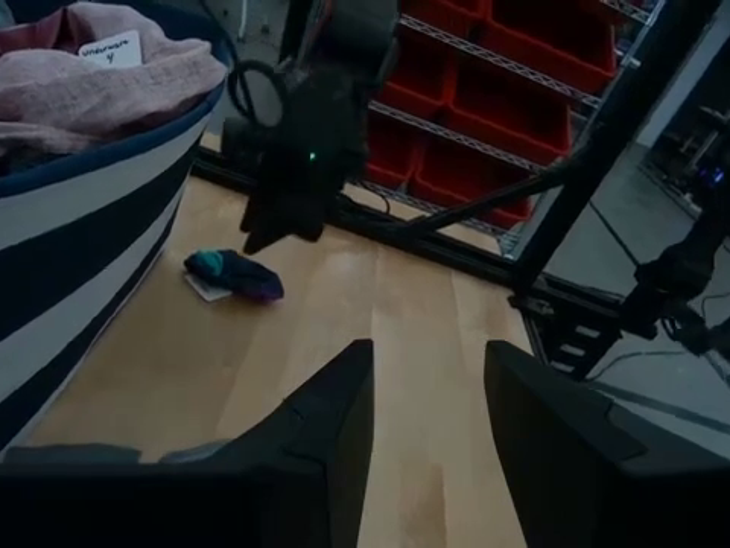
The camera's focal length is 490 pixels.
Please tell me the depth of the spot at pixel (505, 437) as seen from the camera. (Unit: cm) 9.1 centimeters
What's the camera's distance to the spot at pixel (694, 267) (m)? 0.778 meters
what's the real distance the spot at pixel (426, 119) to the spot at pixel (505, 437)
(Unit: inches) 80.4 inches
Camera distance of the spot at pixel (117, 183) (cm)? 26.2 centimeters
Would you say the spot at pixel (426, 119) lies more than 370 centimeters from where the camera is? no
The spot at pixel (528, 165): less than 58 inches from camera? no
